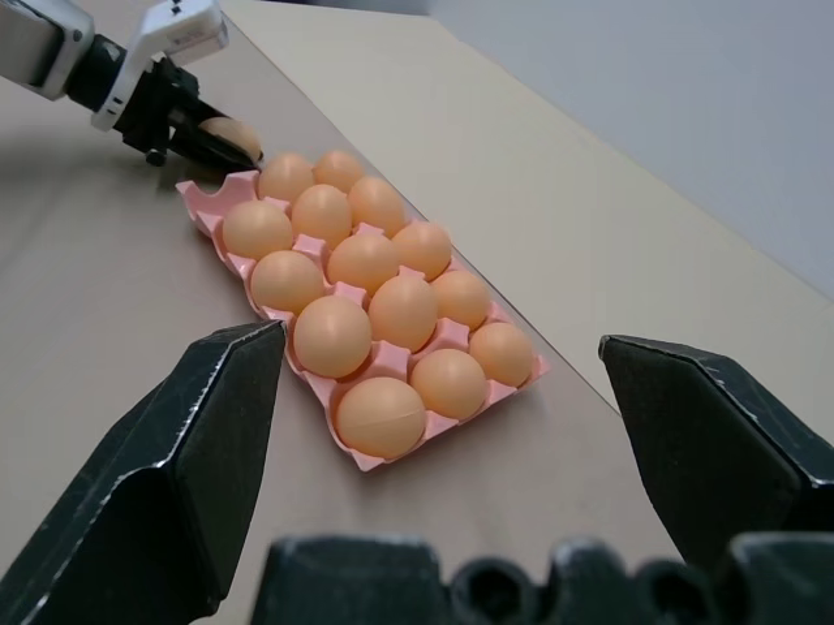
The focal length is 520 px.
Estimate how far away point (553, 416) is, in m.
0.322
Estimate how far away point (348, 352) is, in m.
0.252
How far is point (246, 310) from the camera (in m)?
0.317
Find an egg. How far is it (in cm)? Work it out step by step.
Location: (381, 416)
Endpoints: (340, 403), (424, 431)
Apparent size = √((424 − 340)² + (431 − 403)²) = 89 px
True size ≈ 4.2 cm
Distance = focal length × true size / apparent size = 520 × 4.2 / 89 = 24.5 cm
